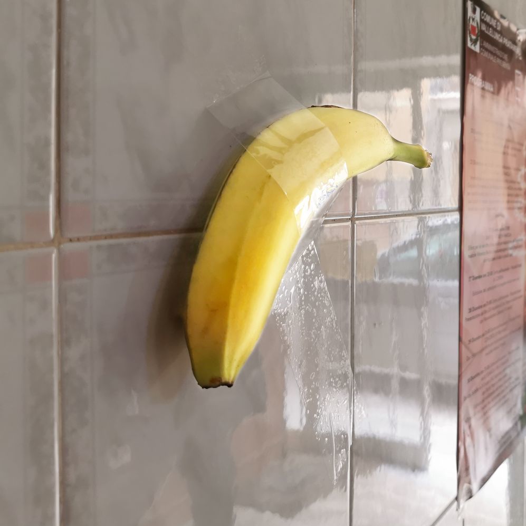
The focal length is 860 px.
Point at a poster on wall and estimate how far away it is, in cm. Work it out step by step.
Location: (501, 239)
Edges: (473, 494), (506, 20)
Size in pixels = sqrt((506 - 473)**2 + (494 - 20)**2) = 475 px
Physical size ~ 52.9 cm
Distance from the camera = focal length * physical size / size in pixels = 860 * 52.9 / 475 = 95.8 cm
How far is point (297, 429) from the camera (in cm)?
68.5
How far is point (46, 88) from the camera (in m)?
0.56
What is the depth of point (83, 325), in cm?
57.7
